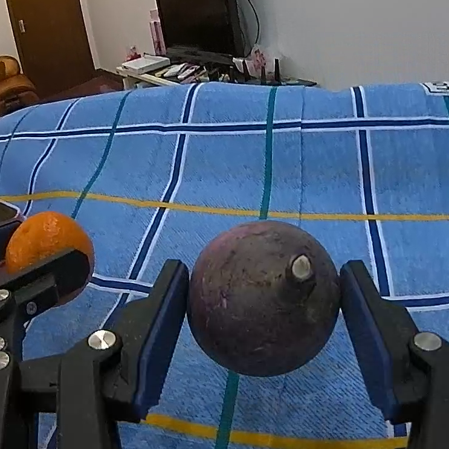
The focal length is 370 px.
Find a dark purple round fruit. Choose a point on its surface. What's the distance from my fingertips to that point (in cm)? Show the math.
Where the fingertips would meet: at (264, 275), depth ≈ 12.9 cm
Dark purple round fruit: at (265, 292), depth ≈ 9.6 cm
Forward = object depth − fingertip depth = 9.6 − 12.9 = -3.3 cm
Right of the fingertips ≈ 0.0 cm
Down from the fingertips ≈ -0.4 cm
Distance = √(forward² + right² + down²) = √((-3.3)² + 0.0² + (-0.4)²) = 3.3 cm
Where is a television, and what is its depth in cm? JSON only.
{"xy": [195, 6], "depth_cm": 180.9}
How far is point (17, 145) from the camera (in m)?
0.36
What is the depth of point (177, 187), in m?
0.29
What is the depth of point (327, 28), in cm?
141.6
